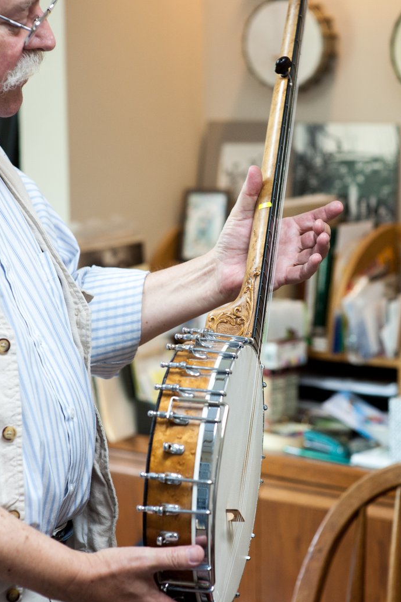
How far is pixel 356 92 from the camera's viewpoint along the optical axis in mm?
2773

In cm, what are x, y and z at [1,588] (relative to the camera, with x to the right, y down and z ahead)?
(-24, 34, 101)

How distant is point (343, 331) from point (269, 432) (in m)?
0.37

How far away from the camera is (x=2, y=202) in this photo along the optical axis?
111 centimetres

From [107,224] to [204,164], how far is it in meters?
0.57

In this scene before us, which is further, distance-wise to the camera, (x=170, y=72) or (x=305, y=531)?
(x=170, y=72)

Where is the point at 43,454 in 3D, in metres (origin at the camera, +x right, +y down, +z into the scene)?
(-0.19, 0.18, 1.01)

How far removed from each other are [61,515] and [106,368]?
0.96 ft

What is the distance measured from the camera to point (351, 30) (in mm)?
2743

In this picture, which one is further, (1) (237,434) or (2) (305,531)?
(2) (305,531)

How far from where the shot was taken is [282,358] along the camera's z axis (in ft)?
7.92

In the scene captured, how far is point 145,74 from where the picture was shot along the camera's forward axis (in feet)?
9.03

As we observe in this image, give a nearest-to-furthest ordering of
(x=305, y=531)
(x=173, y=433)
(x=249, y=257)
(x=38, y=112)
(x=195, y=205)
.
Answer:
1. (x=173, y=433)
2. (x=249, y=257)
3. (x=305, y=531)
4. (x=38, y=112)
5. (x=195, y=205)

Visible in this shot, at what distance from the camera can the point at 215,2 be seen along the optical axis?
9.83 ft

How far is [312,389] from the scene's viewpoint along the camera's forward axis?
108 inches

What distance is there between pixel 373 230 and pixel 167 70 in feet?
2.91

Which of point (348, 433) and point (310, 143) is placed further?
point (310, 143)

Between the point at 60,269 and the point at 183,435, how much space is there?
0.39m

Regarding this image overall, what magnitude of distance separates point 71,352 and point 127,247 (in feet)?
5.15

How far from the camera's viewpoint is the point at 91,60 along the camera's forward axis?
251 cm

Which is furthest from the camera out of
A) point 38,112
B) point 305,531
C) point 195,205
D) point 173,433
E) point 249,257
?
point 195,205

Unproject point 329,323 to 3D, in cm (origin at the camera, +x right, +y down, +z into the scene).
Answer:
(38, 7, 249)

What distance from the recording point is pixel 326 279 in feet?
8.39
